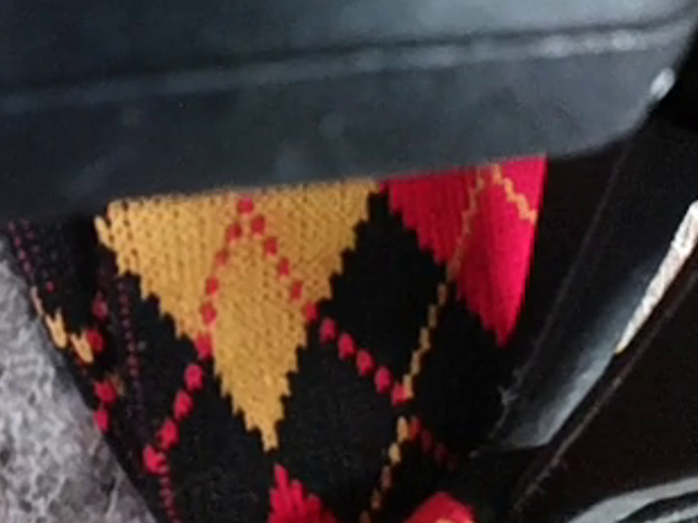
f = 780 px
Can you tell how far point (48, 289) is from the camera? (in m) 0.088 metres
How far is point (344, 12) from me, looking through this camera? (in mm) 24 millimetres
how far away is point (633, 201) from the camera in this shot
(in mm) 77 millimetres
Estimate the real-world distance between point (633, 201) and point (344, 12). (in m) 0.061 metres
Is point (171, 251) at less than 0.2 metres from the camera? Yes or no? Yes
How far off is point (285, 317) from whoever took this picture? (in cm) 9.8 centimetres
